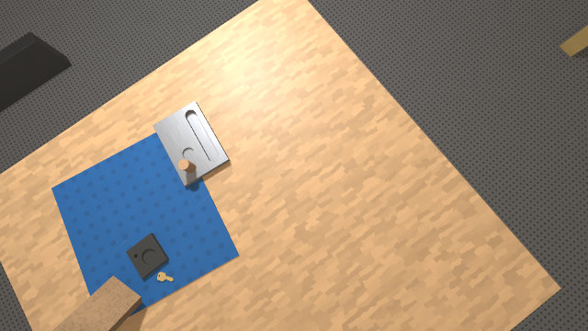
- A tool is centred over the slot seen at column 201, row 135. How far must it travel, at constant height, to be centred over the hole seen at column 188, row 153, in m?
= 0.054
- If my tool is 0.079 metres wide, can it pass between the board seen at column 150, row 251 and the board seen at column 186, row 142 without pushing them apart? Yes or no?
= Yes
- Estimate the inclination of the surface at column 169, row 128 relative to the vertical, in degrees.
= 90
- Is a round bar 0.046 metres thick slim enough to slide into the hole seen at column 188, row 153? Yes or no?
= No
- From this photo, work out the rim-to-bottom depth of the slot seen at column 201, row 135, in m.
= 0.012
